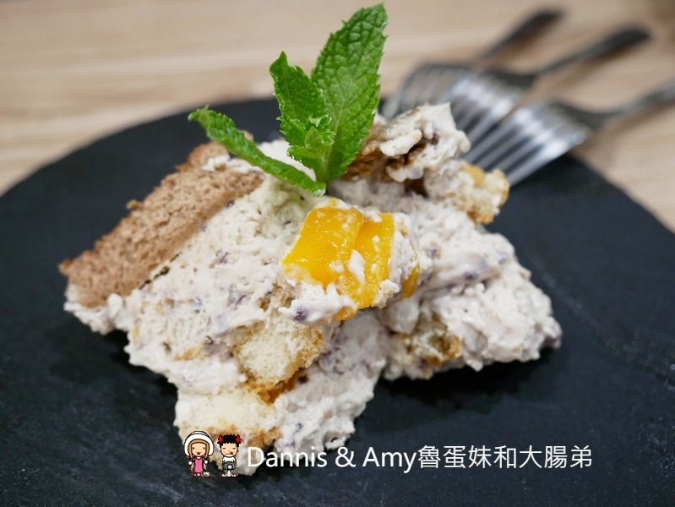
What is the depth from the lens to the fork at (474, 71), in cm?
35.2
